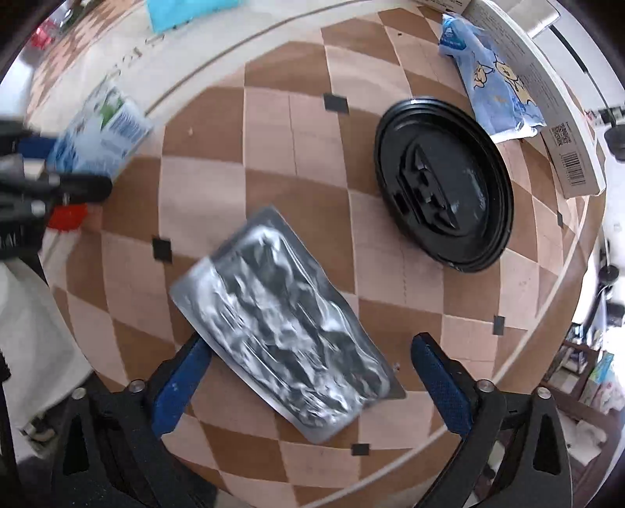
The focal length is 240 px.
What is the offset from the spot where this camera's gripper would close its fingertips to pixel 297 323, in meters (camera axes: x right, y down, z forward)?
(-0.007, -0.009, -0.019)

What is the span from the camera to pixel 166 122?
0.109 m

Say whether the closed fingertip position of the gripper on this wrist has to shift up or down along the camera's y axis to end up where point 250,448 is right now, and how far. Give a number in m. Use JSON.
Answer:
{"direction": "down", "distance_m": 0.087}

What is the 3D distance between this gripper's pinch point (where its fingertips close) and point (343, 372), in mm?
29

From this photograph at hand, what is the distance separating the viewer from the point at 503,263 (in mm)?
121

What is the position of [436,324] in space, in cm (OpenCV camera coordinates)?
(7.2, 3.4, 12.1)

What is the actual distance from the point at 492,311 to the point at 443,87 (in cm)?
15.6

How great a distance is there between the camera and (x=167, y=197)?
0.112 metres

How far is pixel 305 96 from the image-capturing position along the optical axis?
0.363 ft

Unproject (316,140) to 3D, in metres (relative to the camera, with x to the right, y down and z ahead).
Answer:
(0.003, -0.065, 0.113)

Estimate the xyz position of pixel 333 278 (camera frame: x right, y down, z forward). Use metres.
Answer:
(0.011, 0.007, 0.118)

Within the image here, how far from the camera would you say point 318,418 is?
0.112m

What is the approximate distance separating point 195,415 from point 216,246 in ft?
0.362

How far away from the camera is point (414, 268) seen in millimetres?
119

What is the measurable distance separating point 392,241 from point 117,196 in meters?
0.168

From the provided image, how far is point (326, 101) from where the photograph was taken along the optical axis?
0.366 ft

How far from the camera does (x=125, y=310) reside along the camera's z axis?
0.115 meters

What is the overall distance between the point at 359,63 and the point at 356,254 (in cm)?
12.3

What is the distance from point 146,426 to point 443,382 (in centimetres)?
10.0

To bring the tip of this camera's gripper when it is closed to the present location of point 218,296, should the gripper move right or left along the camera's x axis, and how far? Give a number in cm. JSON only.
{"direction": "left", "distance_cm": 4.3}

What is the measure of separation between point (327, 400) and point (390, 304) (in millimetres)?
61

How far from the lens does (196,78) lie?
10.7 centimetres
